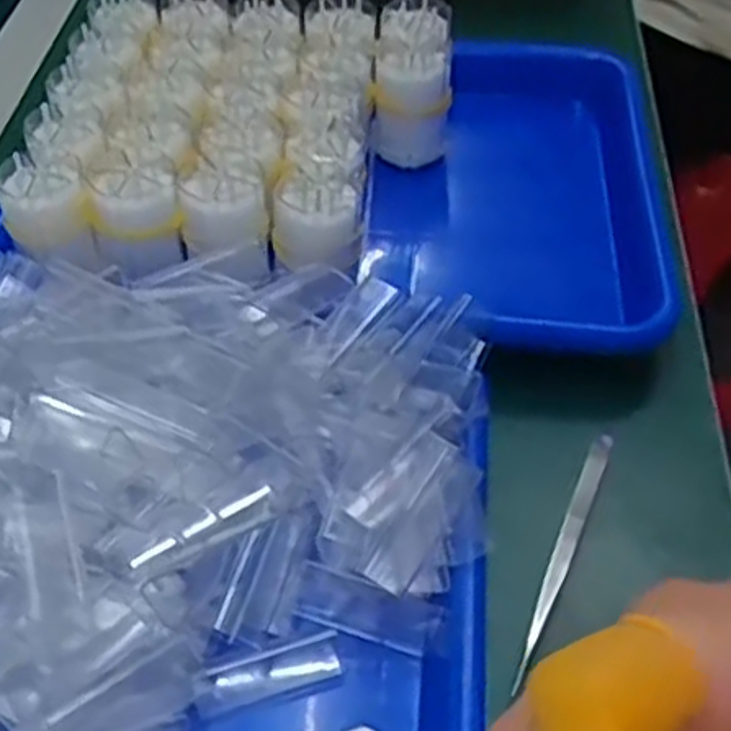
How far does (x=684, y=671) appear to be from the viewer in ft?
0.569

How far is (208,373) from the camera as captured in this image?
0.369 meters

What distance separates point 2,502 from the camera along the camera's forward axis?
0.345 meters

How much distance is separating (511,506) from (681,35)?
2.845 feet

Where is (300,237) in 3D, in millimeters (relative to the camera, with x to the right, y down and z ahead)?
(-30, -58, 461)

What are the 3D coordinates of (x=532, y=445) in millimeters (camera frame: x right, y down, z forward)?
(75, 36, 454)

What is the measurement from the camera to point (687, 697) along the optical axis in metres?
0.172

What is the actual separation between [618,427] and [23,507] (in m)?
0.259

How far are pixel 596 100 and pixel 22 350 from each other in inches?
16.26

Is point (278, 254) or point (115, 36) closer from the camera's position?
point (278, 254)

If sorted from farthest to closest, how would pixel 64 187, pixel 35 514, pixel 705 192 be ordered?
1. pixel 705 192
2. pixel 64 187
3. pixel 35 514

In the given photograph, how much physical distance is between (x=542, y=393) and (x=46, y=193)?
0.807 feet

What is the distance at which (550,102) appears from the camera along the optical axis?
0.637 m

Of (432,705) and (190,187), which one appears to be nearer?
(432,705)

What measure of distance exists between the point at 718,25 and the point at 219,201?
2.715 ft

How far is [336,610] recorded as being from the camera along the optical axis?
1.204 ft

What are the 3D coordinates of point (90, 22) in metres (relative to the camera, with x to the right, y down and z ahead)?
(-0.158, -0.197, 0.576)

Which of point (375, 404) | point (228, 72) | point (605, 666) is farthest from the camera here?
point (228, 72)

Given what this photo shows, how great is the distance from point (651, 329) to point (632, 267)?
0.218 feet

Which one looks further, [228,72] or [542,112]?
[542,112]

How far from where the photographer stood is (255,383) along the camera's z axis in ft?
1.234

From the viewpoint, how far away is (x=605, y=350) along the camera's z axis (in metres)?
0.462

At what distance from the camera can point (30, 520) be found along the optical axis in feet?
1.109
